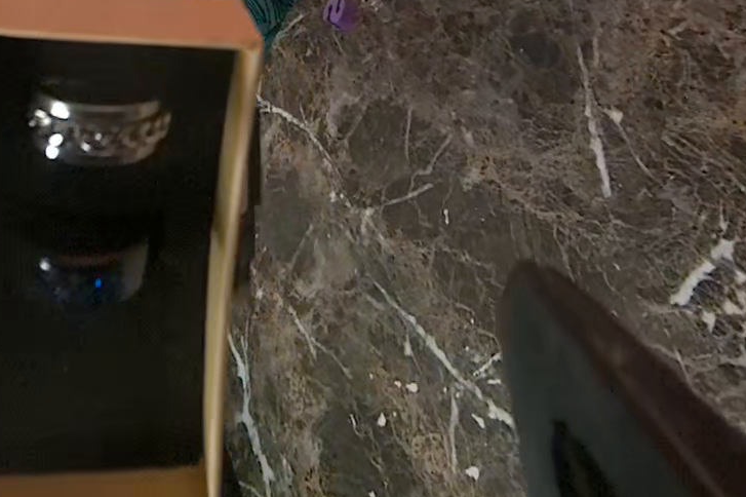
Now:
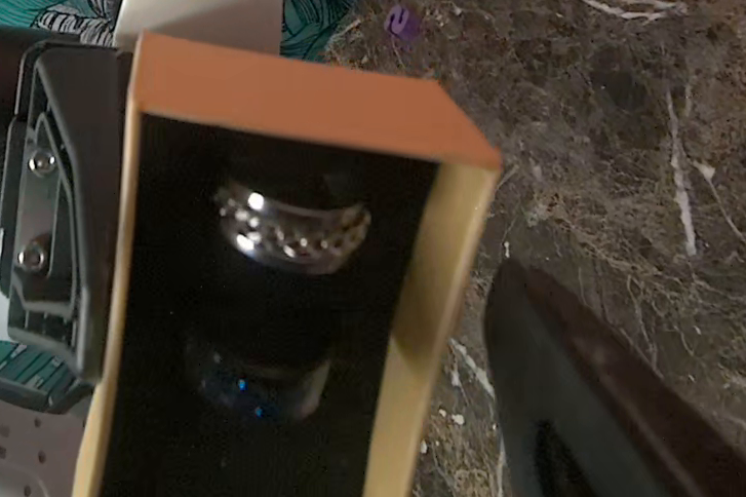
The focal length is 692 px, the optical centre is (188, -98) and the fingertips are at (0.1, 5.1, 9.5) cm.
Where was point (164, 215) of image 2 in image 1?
out of view
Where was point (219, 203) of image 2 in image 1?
[29, 118]
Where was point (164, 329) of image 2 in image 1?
out of view
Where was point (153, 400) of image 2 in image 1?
out of view
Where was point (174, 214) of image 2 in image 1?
out of view
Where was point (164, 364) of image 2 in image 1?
out of view
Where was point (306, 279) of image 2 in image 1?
[117, 178]
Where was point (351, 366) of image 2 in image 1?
[177, 261]
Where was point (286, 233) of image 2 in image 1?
[83, 130]
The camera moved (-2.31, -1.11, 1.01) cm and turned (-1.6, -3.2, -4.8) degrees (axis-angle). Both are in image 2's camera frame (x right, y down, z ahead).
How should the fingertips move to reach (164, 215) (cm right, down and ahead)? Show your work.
Match in image 1: out of view, so can't triangulate
Depth by eye ≈ 9.3 cm
Right of the camera ≈ -0.3 cm
Down from the camera ≈ 3.9 cm
Offset = (right, down, depth) - fingertips = (-0.3, 3.9, 9.3) - (0.1, 5.1, 9.5) = (-0.4, -1.2, -0.2) cm
Is that point where the fingertips would close? maybe
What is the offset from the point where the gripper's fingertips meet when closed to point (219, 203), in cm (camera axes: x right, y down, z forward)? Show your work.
Match in image 1: (29, 118)
Lens distortion: small
Corrected for the turn = (29, 118) rotated by (1.6, 3.2, 4.8) degrees = (54, 82)
Shift in x = 54 - 219 = -165 px
Pixels from centre = 54 - 188 = -134 px
Depth = (focal length · move right - pixels from centre · move ahead) / shift = (692 · (-2.31) - (-134) · 1.01) / (-165) = (-1598.52 - (-135.34)) / (-165) = -1463.18 / (-165) = 8.9 cm
Right of the camera ≈ 0.4 cm
Down from the camera ≈ 3.6 cm
Offset = (right, down, depth) - fingertips = (0.4, 3.6, 8.9) - (0.1, 5.1, 9.5) = (0.3, -1.5, -0.6) cm
Is that point where the fingertips would close? maybe
